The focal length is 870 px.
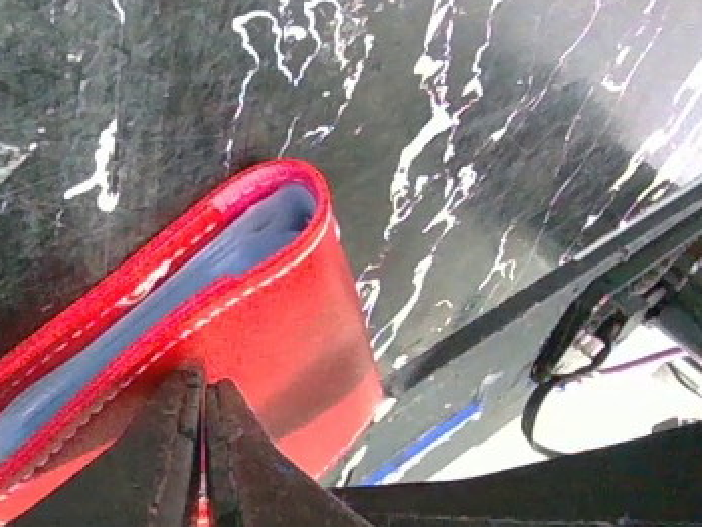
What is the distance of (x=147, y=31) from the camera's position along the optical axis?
0.344 feet

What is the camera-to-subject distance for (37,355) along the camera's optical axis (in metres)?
0.128

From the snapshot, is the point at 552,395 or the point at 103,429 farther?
the point at 552,395

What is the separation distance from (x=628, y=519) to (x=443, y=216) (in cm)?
9.1

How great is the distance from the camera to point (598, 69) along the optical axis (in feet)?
0.724

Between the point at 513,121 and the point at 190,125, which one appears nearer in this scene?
the point at 190,125

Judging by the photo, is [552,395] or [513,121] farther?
[552,395]

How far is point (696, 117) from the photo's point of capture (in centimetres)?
31.6

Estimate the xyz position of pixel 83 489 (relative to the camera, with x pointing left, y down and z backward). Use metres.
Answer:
(0.028, 0.024, -0.089)

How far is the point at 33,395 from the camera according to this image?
0.130 m

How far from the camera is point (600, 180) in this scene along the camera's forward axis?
0.290 meters

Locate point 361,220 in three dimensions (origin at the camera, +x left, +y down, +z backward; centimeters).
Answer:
(-0.1, -0.9, -18.6)

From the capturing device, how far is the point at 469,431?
1.403 feet

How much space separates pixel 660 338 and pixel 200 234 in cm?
38.6

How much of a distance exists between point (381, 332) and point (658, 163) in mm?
140

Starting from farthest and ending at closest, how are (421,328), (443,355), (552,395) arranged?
(552,395)
(443,355)
(421,328)

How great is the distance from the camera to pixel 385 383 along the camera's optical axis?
28.1cm

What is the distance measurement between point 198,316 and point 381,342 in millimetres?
121

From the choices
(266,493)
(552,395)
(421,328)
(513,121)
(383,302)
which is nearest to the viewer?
(266,493)

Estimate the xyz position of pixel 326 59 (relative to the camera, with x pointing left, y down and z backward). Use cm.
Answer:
(0.4, -3.2, -13.6)

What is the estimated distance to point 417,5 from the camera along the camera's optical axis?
145 millimetres

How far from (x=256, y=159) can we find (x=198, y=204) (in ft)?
0.040

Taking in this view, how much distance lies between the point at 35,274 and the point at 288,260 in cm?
3.9
